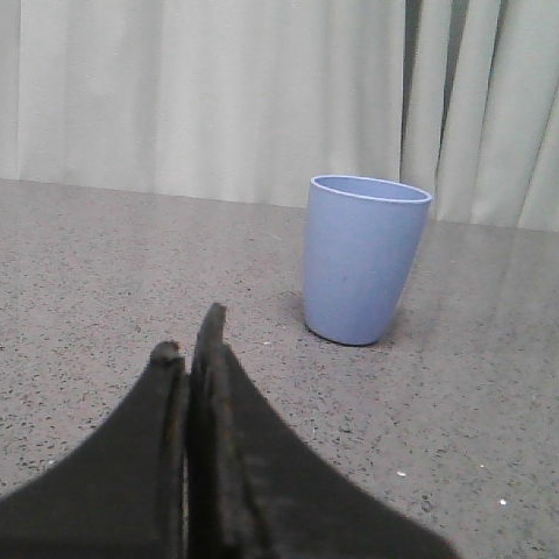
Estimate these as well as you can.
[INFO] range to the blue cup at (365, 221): 35 cm
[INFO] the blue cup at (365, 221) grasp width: 7 cm
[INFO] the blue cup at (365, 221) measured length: 12 cm
